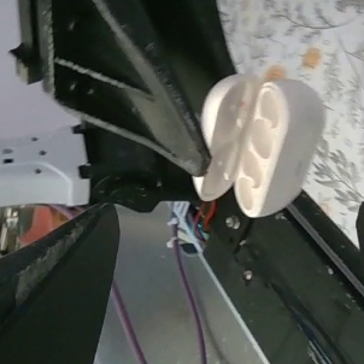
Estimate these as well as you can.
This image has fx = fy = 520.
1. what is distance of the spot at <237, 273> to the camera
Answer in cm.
About 53.6 cm
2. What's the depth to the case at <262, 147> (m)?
About 0.206 m
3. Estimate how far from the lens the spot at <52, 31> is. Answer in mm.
About 216 mm
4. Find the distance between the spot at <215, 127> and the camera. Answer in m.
About 0.204 m
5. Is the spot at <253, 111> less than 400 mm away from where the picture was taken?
Yep
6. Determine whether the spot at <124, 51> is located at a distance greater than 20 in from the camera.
Nope
